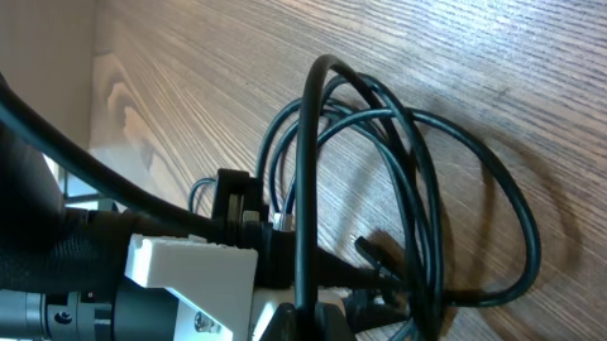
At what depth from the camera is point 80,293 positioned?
0.155m

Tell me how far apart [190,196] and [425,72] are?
31.0cm

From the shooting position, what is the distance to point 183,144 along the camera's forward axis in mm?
464

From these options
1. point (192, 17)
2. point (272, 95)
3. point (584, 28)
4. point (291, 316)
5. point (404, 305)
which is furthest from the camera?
point (192, 17)

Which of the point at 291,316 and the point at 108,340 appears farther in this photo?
the point at 108,340

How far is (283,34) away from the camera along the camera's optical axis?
0.307m

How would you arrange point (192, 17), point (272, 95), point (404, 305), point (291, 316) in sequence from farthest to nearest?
point (192, 17)
point (272, 95)
point (404, 305)
point (291, 316)

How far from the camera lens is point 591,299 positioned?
0.162 meters

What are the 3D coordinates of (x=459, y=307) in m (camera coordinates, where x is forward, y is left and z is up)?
(0.206, -0.080, -0.070)

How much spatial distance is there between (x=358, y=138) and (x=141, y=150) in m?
0.416

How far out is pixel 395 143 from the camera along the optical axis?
221 millimetres

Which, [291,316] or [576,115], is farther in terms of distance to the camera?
[576,115]

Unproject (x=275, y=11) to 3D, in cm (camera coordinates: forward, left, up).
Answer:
(31.3, 2.2, 12.1)

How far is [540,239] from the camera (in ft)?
0.576

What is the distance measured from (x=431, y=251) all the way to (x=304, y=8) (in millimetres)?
186

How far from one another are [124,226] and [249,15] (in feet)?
0.760

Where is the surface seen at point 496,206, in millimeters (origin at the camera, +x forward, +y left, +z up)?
(190, -91, -17)

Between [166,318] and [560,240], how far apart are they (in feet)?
0.540

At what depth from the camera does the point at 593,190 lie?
0.523 ft

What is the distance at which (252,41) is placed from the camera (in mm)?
339

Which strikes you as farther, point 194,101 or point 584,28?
point 194,101

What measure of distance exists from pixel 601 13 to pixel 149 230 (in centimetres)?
19.5

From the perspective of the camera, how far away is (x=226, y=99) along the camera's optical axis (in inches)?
14.91
